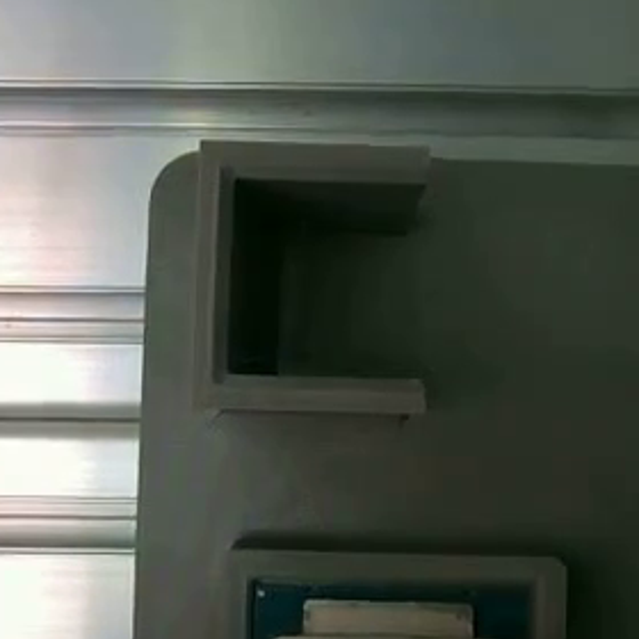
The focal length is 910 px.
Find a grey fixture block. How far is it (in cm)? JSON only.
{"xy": [284, 211], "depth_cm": 14.9}
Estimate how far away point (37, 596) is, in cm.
17.0
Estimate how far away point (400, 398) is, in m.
0.13
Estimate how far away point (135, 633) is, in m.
0.16
